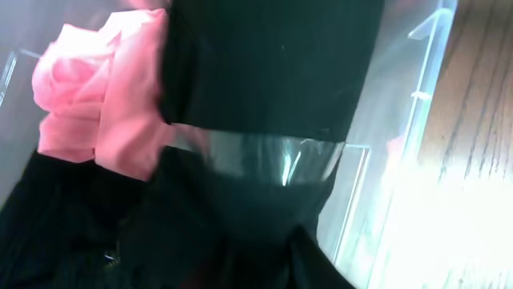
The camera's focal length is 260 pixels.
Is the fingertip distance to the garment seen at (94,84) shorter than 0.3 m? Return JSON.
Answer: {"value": true}
